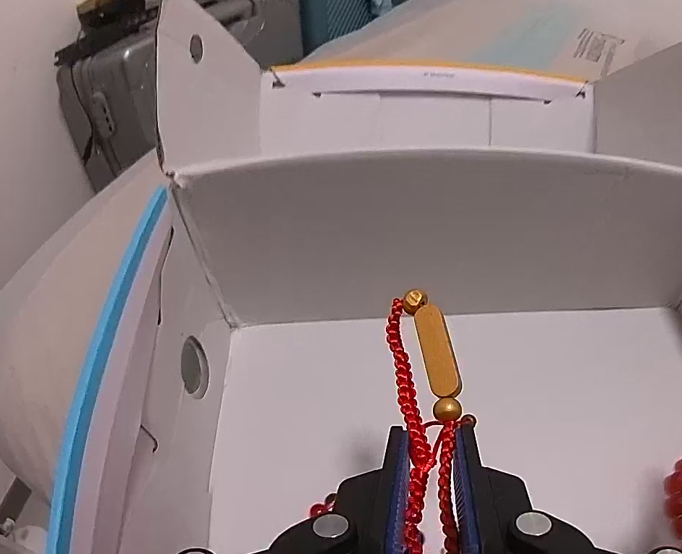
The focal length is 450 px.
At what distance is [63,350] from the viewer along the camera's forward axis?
293 mm

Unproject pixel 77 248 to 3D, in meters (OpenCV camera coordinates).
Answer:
(-0.252, -0.034, 0.370)

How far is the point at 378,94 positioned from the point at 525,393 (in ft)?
1.02

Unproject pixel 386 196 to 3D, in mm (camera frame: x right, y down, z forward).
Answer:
(22, -40, 220)

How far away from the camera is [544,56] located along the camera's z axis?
72.5cm

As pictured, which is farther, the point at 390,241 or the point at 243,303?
the point at 243,303

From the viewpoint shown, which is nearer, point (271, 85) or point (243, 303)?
point (243, 303)

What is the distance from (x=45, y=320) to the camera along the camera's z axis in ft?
1.03

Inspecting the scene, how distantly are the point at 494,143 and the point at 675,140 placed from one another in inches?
7.17

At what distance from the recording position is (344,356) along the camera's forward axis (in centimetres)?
26.8

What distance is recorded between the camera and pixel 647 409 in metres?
0.21

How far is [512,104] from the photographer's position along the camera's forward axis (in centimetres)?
40.2

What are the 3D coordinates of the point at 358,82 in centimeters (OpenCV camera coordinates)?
(0.9, -19.1, 40.9)

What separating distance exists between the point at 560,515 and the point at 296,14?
0.94 m

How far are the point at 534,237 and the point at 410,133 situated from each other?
22.1 centimetres

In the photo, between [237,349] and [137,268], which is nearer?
[137,268]

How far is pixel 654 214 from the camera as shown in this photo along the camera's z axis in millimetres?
211

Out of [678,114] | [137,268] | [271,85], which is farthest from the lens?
[271,85]

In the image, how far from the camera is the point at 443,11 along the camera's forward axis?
0.88 m

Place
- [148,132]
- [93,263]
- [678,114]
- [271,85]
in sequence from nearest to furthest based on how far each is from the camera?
[678,114]
[93,263]
[271,85]
[148,132]

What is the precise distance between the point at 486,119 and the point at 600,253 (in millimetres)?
223

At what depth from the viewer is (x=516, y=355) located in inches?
10.04

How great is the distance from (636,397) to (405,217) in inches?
7.07
